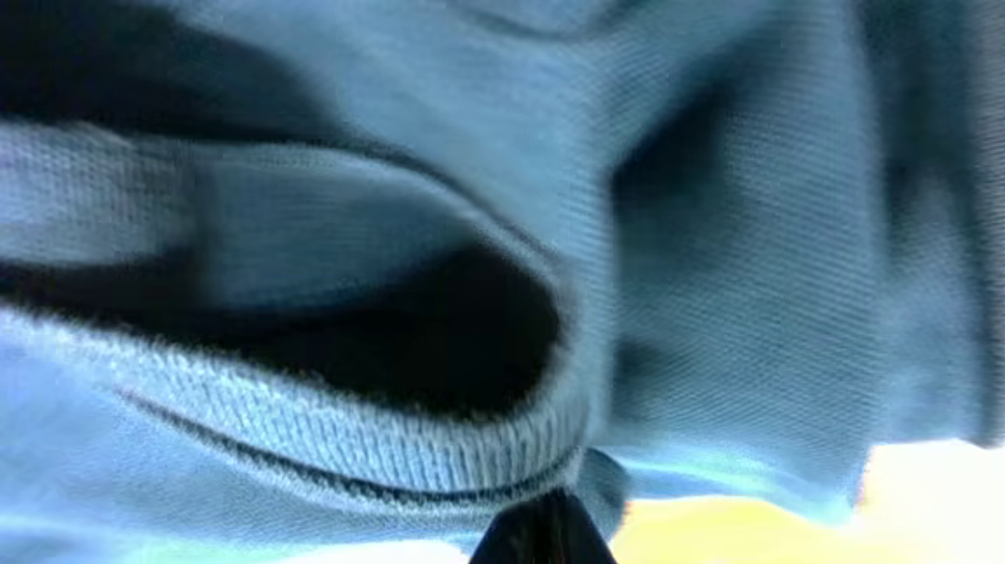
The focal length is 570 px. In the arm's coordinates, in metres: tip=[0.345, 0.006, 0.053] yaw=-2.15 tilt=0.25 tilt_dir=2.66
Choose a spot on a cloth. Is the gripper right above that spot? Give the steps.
Cloth: at (721, 258)
Going straight down, the gripper lands at: (547, 288)
Offset right in the image ≈ 0.030 m
Offset up in the image ≈ 0.033 m
Image right, in the arm's axes = (cos(yaw), sin(yaw)) = (cos(-2.15), sin(-2.15)) = (-0.547, -0.837)
Image up, in the arm's axes = (-sin(yaw), cos(yaw)) = (0.837, -0.547)
Move = offset right · image right + offset up · image up = 0.030 · (-0.547, -0.837) + 0.033 · (0.837, -0.547) = (0.011, -0.043) m
Goal = tip + move = (0.345, 0.006) + (0.011, -0.043) = (0.356, -0.037) m
Distance to move = √(0.011² + (-0.043)²) = 0.044 m
Lined up (within 0.02 m)? 0.044 ≥ 0.02, so no
